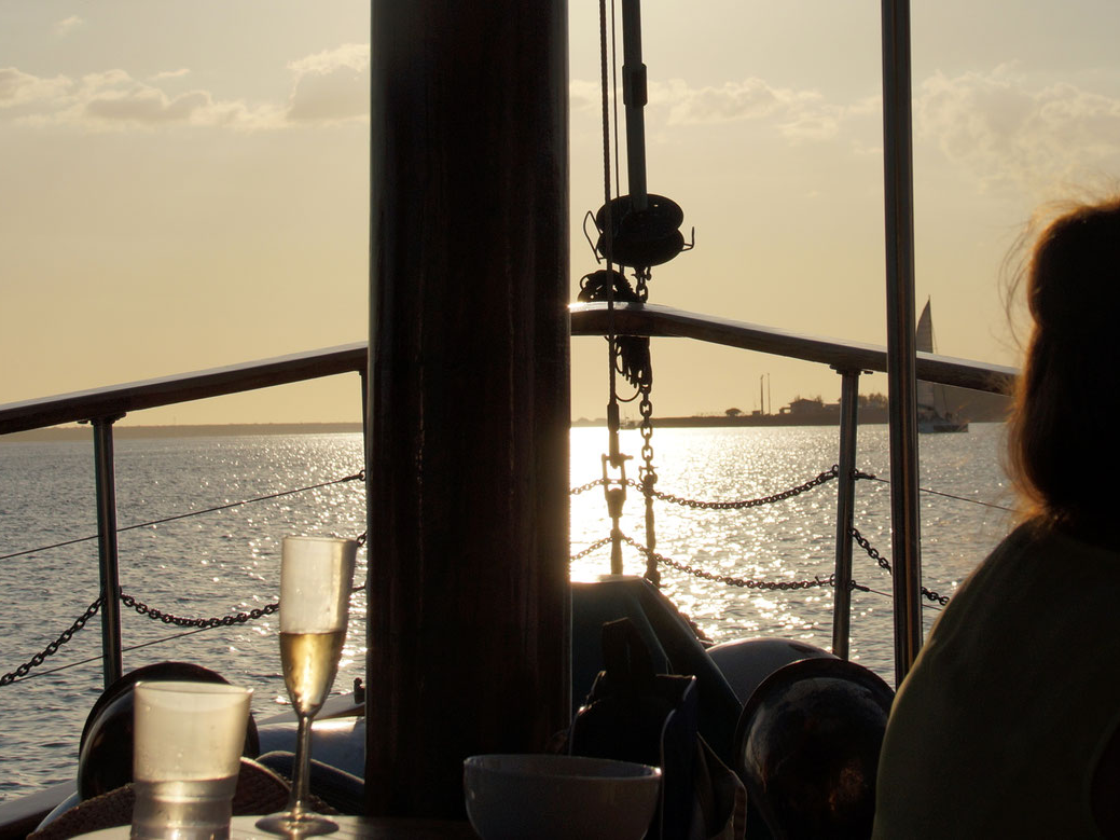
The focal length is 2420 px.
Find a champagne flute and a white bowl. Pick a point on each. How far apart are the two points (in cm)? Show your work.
Champagne flute: pixel (312, 653), depth ≈ 173.8 cm
White bowl: pixel (558, 797), depth ≈ 158.5 cm
Difference in the image plane ≈ 19.4 cm
Depth difference = 173.8 - 158.5 = 15.3 cm
Distance = sqrt(difference in the image plane^2 + depth difference^2) = sqrt(19.4^2 + 15.3^2) = 24.7 cm
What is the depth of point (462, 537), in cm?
204.5
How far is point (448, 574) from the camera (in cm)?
204.5
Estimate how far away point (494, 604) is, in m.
2.045
